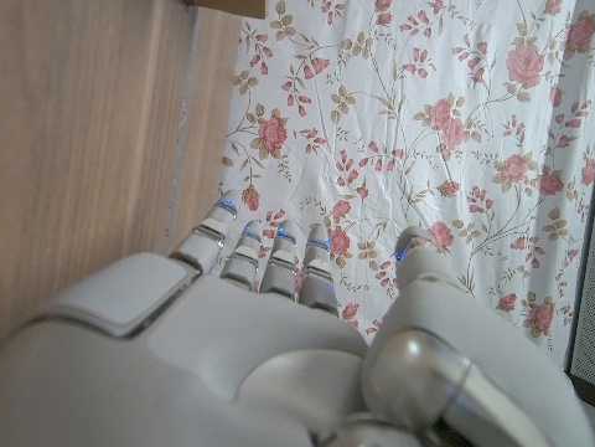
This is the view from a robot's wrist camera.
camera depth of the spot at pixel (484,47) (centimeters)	60.9
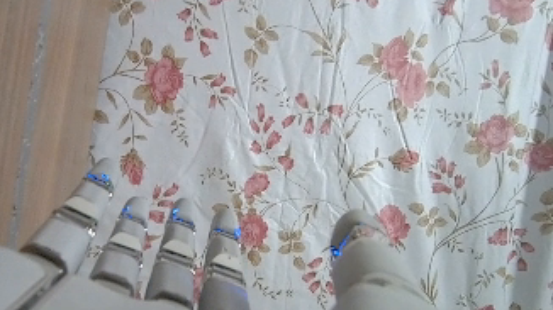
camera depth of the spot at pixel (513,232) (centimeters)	72.7
